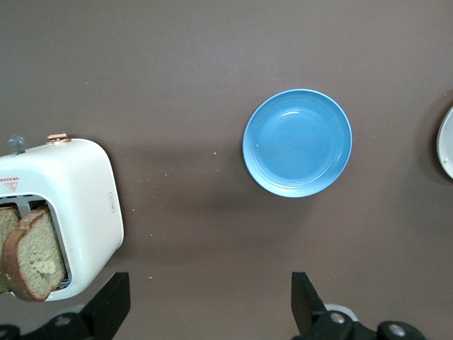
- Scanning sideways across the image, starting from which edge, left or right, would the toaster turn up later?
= right
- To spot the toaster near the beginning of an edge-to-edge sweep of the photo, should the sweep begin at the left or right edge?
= left
